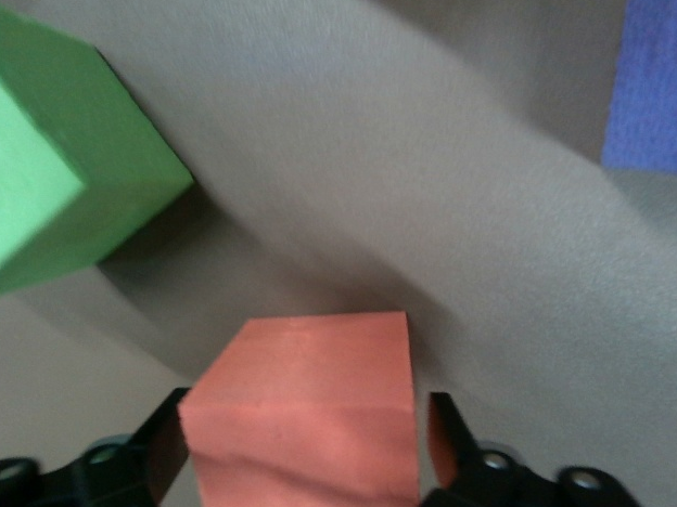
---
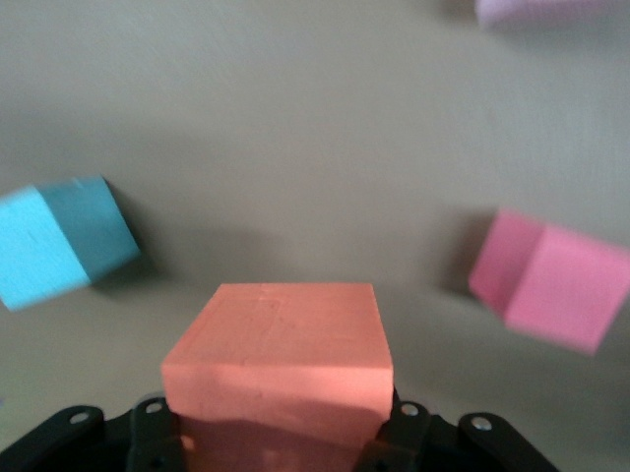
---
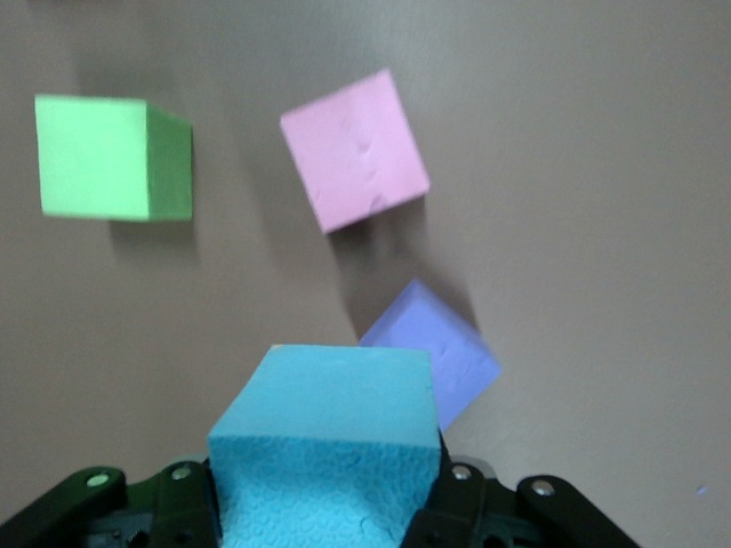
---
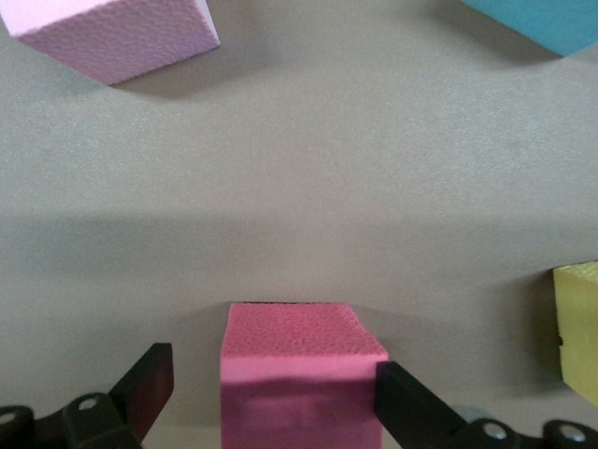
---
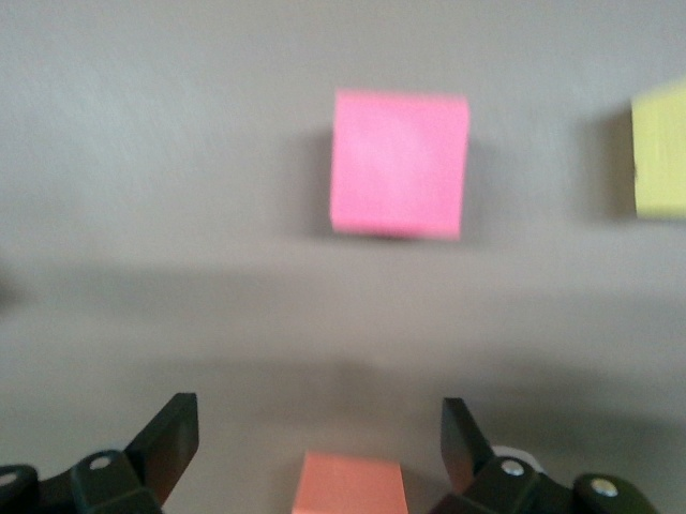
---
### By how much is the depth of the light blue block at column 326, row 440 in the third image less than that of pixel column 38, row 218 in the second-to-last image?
7.6 cm.

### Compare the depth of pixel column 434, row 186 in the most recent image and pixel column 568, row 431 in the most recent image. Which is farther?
Pixel column 568, row 431 in the most recent image.

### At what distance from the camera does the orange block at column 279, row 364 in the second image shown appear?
About 10.4 cm.

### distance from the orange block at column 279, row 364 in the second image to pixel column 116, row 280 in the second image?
About 23.3 cm.

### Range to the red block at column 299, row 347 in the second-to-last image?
About 13.2 cm.

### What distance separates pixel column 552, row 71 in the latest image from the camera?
About 23.2 cm.

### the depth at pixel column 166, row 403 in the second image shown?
About 11.5 cm.

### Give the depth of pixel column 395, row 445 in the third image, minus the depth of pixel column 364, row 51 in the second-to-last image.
-6.6 cm.

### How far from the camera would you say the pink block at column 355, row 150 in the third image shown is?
About 22.3 cm.

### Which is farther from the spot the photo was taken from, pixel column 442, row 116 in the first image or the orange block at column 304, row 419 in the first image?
Pixel column 442, row 116 in the first image.

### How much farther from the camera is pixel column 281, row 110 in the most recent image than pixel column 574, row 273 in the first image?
9.9 cm.

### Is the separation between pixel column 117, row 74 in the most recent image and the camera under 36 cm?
Yes.

